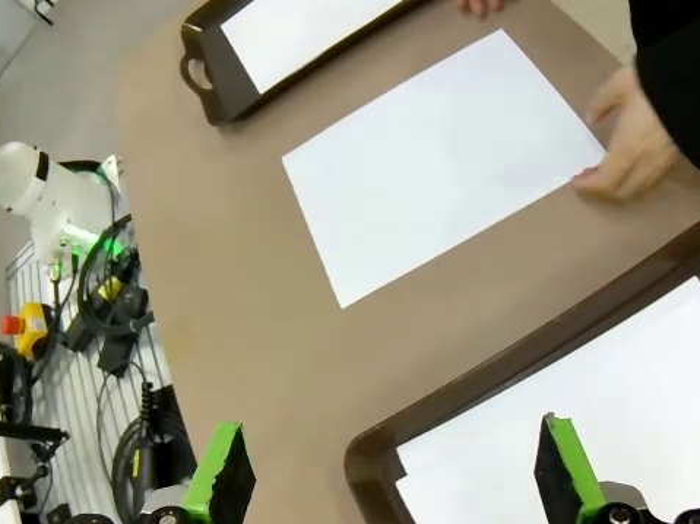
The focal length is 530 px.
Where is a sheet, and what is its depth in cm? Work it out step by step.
Position in the image: (477, 136)
Edge pixels: (311, 231), (556, 92)
Apparent size = √((556 - 311)² + (231 - 92)²) = 282 px
Actual size ≈ 29.5 cm
Depth = focal length · actual size / apparent size = 530 · 29.5 / 282 = 55.4 cm
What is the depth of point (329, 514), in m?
0.45
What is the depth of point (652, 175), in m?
0.40
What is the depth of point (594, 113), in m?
0.44
